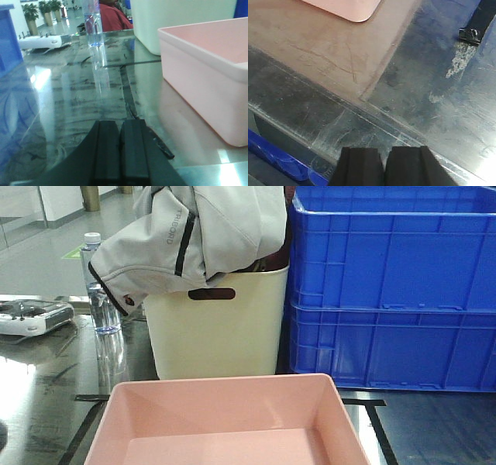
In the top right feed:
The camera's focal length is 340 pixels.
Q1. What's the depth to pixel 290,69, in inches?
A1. 9.7 inches

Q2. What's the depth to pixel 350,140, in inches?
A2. 8.7 inches

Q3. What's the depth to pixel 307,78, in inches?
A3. 9.6 inches

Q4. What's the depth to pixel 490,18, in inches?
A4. 10.8 inches

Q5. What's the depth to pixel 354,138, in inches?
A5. 8.7 inches

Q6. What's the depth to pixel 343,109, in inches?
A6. 9.1 inches

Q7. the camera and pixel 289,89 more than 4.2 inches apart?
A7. yes

